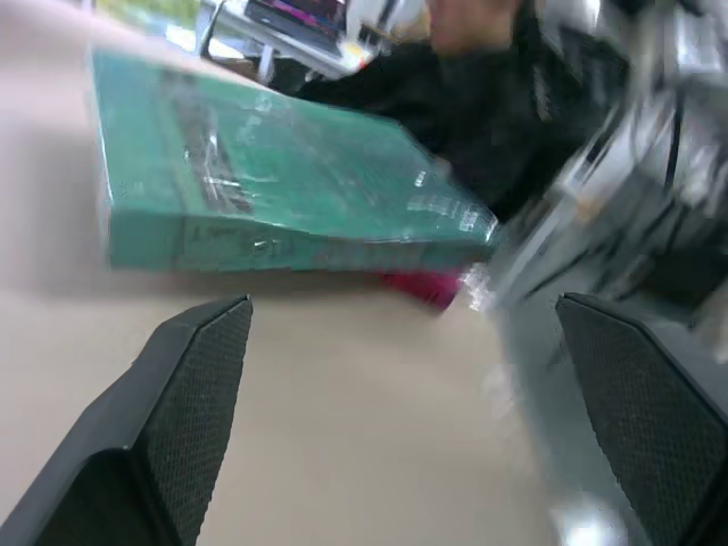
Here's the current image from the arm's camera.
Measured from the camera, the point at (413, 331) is 25.9 centimetres away.
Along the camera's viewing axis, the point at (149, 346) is 7.1 centimetres out.
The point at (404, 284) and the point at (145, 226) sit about 16.4 centimetres from each other.
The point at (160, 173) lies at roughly 18.2 centimetres from the camera.
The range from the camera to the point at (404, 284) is 28.6 centimetres.
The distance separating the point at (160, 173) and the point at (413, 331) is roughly 15.4 centimetres.
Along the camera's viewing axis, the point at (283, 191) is 21.7 centimetres out.
